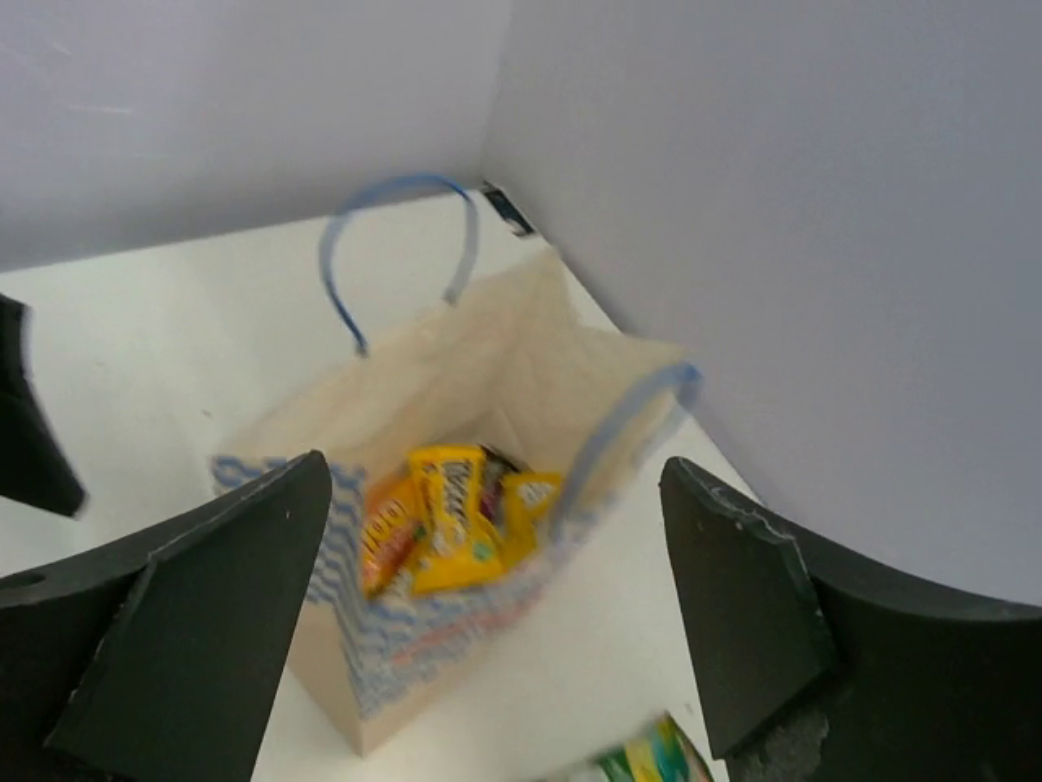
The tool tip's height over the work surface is 43.3 cm.
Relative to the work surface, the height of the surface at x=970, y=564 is 14.3 cm.
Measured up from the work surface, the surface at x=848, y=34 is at 39.8 cm.
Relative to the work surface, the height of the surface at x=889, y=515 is 11.1 cm.
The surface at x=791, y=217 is 25.3 cm above the work surface.
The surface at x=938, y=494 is 16.6 cm above the work surface.
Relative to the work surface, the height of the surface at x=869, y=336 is 22.3 cm.
